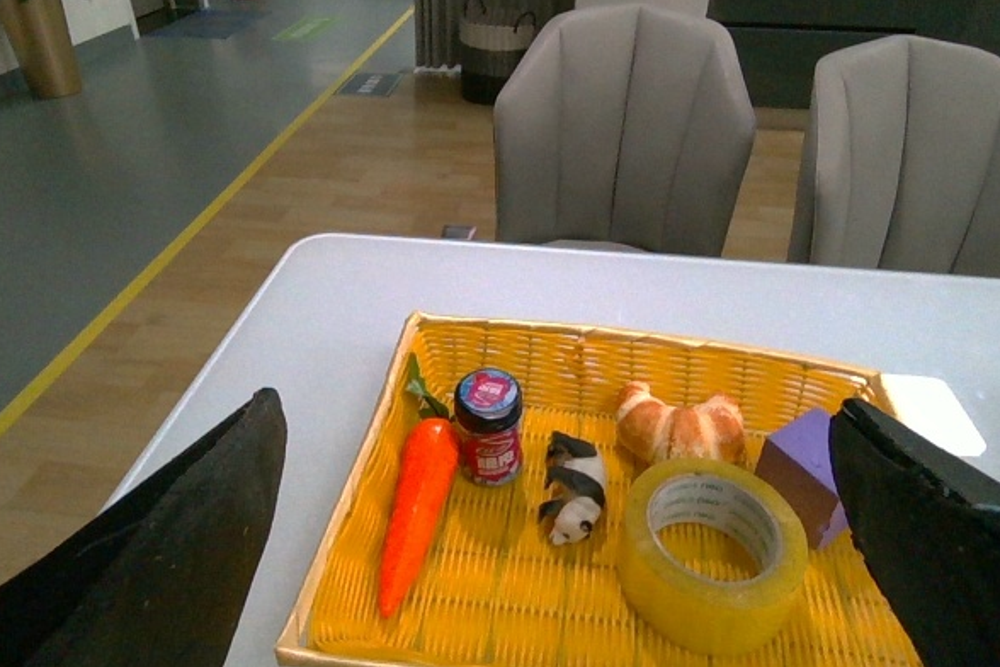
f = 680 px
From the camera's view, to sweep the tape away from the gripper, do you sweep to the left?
no

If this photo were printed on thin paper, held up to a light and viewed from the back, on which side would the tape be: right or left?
left

